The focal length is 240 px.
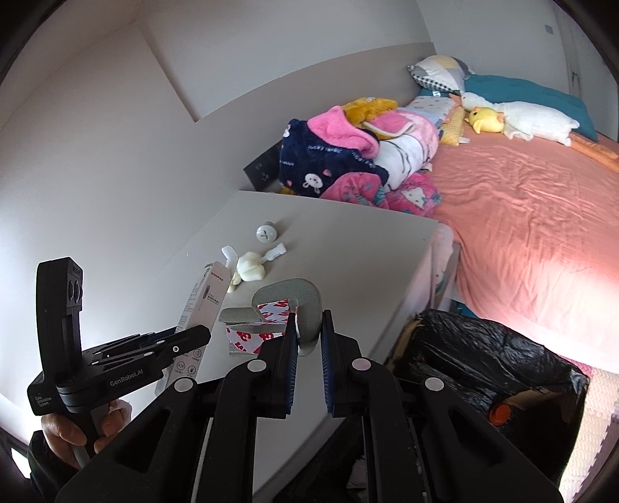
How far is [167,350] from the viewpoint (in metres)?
0.143

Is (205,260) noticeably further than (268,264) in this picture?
Yes

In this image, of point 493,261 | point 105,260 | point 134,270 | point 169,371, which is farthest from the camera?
point 493,261

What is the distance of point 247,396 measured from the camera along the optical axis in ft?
0.198

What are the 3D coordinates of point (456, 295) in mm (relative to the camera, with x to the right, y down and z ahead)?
(522, 126, 725)

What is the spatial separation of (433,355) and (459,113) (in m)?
1.311

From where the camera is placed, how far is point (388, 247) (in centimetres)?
28.5

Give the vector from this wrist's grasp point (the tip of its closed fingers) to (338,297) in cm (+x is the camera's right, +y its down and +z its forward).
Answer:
(3.2, 0.6, 13.9)

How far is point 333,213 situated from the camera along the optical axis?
370mm

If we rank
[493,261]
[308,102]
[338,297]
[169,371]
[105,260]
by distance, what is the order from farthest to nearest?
[308,102] → [493,261] → [105,260] → [338,297] → [169,371]

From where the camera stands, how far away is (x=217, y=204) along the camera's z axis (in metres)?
0.561

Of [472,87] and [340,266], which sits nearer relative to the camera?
[340,266]

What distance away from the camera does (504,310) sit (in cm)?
59.2

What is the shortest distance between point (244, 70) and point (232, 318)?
652mm

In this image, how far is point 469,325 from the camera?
0.254m

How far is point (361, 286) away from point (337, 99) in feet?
2.634

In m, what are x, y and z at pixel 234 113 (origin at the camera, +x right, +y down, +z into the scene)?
(-0.194, -0.375, 0.505)

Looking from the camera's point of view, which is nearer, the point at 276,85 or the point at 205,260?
the point at 205,260

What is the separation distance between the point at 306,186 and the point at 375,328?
1.367 feet

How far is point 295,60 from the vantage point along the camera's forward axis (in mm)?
565

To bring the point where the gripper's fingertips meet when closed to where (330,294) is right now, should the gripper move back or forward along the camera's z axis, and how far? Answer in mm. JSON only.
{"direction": "forward", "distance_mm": 145}

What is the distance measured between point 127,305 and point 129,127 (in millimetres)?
408

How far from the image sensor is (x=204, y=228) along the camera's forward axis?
52.7cm

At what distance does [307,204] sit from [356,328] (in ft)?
0.820

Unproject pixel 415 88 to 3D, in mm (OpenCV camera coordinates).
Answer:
(727, -1187, 1199)

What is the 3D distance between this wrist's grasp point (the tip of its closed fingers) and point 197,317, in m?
0.115

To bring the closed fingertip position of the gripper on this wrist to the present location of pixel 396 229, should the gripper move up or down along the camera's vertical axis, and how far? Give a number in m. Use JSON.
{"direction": "up", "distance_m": 0.077}
